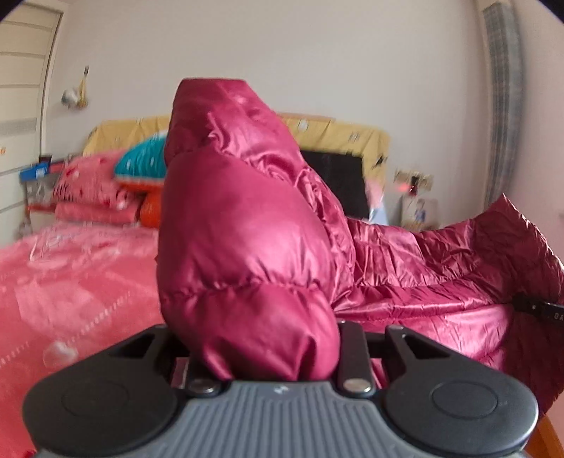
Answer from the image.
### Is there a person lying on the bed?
No, nobody is lying on the bed.

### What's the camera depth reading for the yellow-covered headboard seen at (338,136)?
1.284 meters

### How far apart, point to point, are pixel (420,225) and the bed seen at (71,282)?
1.656 meters

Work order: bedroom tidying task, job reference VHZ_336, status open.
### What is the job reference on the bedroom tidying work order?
VHZ_336

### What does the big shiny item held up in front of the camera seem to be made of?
It seems to be made of a smooth, shiny fabric, like satin or nylon.

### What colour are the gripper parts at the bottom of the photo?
Black

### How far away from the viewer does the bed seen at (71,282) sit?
0.555 meters

